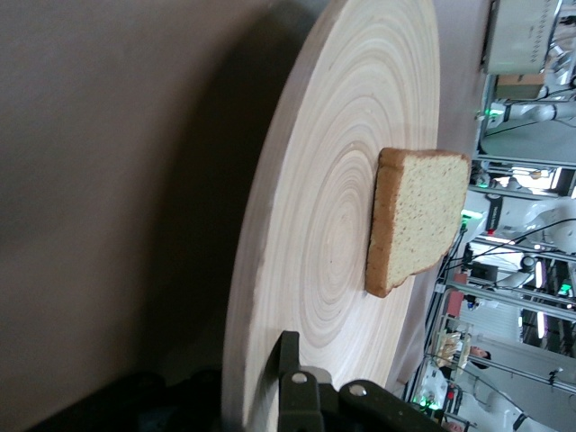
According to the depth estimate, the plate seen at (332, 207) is 19 cm from the camera.
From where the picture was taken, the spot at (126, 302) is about 10 cm away.
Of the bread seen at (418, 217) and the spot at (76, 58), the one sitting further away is the bread seen at (418, 217).
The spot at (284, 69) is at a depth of 16 cm.
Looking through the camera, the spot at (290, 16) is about 15 cm away.
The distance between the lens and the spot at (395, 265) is 26 cm.
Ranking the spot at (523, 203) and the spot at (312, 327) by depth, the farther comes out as the spot at (523, 203).
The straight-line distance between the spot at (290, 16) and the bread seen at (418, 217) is 17 cm.
